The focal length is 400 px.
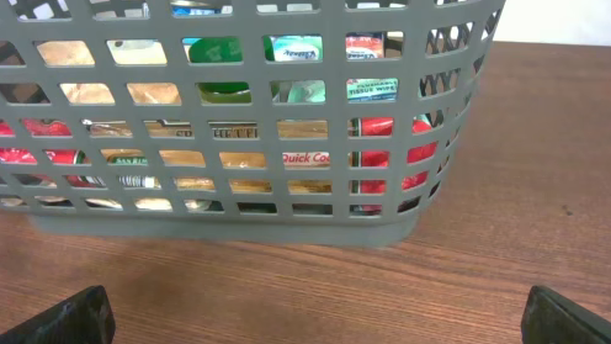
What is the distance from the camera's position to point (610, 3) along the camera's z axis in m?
0.49

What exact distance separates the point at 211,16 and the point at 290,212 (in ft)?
0.46

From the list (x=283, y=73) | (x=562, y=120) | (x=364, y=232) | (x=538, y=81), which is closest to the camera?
(x=283, y=73)

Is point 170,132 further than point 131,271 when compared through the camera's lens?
No

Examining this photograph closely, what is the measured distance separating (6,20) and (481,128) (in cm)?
38.0

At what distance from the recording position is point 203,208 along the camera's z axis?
0.28 m

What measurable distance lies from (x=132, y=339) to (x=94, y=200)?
10.0 centimetres

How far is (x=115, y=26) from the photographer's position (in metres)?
0.18

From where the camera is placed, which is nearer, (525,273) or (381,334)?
(381,334)

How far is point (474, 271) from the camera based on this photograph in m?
0.28

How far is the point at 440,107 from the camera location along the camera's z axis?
199mm

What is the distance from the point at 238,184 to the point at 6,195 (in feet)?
0.57

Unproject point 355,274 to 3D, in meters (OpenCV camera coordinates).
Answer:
(0.035, 0.072, 0.283)

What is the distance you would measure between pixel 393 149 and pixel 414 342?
0.395 ft

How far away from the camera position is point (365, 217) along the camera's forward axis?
0.876ft

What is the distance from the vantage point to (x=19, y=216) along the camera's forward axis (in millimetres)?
354

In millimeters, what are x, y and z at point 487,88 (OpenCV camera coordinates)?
(212, -98, 455)

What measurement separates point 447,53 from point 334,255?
0.17 meters

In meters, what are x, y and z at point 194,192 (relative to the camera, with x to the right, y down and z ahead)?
(-0.072, 0.014, 0.264)

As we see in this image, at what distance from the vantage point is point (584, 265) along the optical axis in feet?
0.89

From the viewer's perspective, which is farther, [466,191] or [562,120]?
[562,120]

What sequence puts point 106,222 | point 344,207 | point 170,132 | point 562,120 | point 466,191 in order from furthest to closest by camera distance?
point 562,120 > point 466,191 > point 106,222 > point 344,207 > point 170,132

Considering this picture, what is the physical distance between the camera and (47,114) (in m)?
0.22
